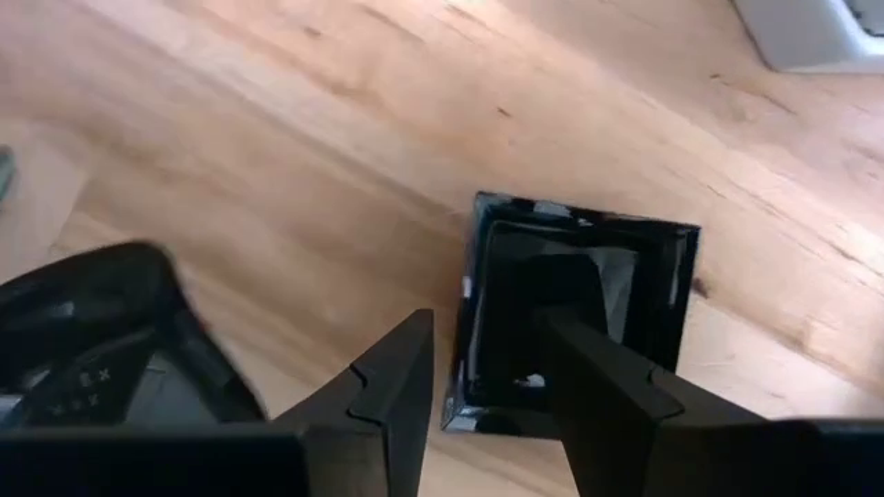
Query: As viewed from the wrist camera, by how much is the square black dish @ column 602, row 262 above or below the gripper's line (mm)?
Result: 9 mm up
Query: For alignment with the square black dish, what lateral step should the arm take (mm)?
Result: 31 mm to the right
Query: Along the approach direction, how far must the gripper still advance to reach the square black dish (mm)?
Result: 19 mm
